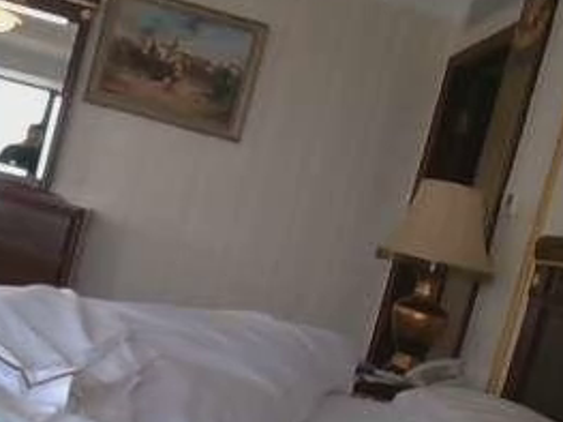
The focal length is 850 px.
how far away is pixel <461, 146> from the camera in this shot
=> Pixel <461, 146> sits about 399.2 cm away.
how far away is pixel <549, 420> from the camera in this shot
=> Pixel <549, 420> sits about 213.9 cm away.
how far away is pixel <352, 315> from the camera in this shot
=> Pixel <352, 315> sits about 419.6 cm away.
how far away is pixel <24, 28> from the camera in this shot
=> Pixel <24, 28> sits about 393.3 cm away.
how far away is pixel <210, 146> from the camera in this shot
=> Pixel <210, 146> sits about 409.6 cm away.
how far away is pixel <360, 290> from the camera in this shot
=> Pixel <360, 290> sits about 420.1 cm away.
